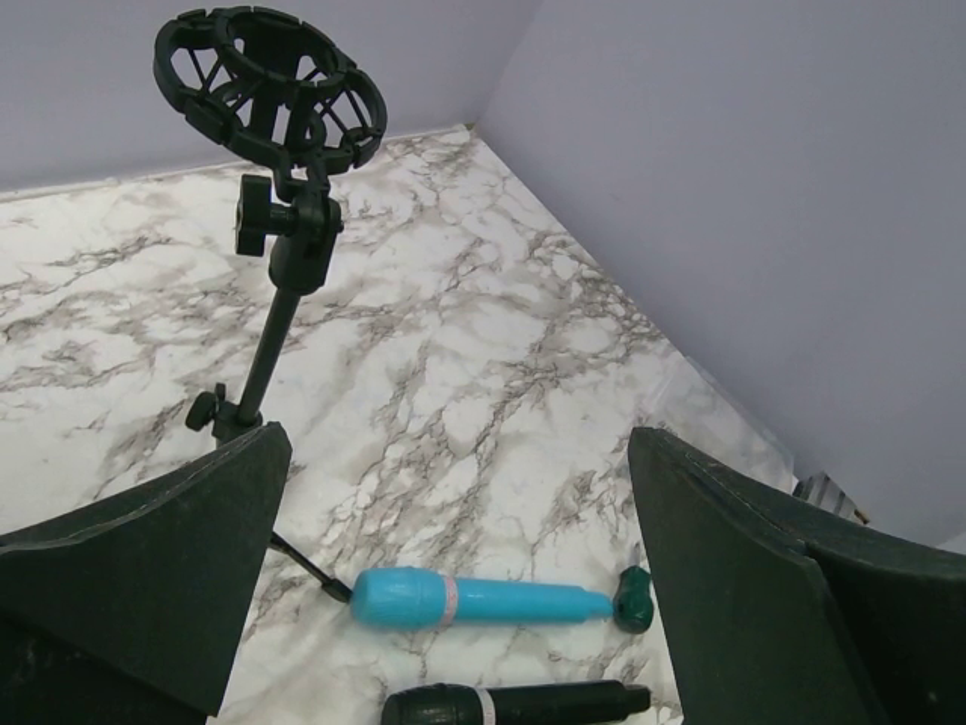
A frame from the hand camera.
In this image, the tripod sits on the gripper's left.
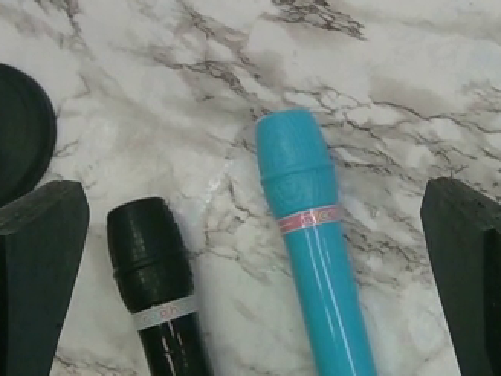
In this image, the mic at (x=292, y=150) sits on the gripper's right.
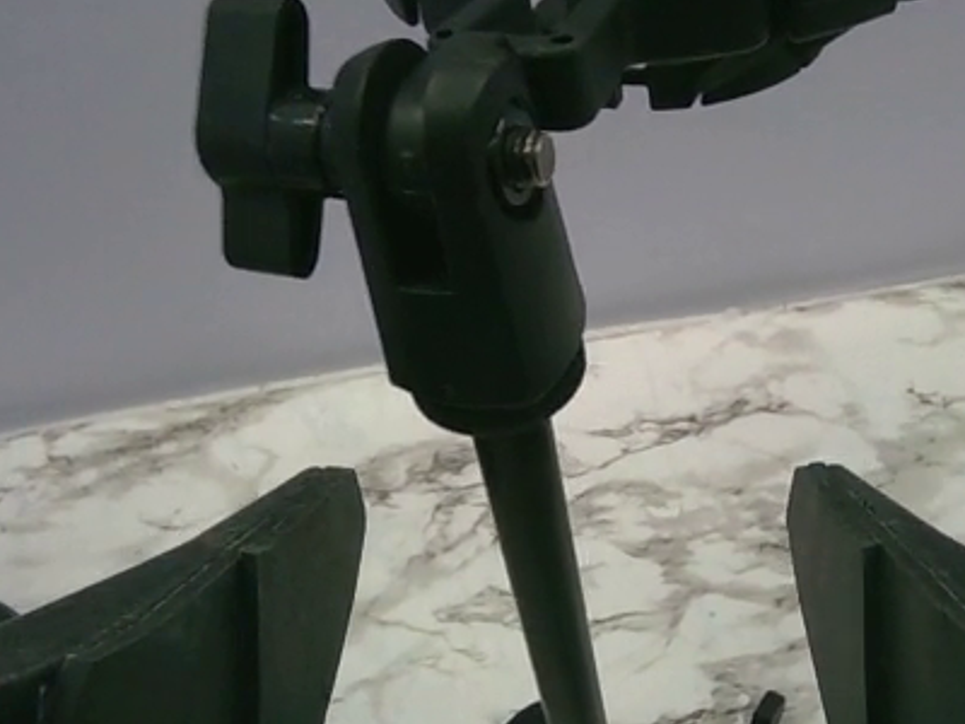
In this image, the tripod at (x=720, y=1) sits on the gripper's right.
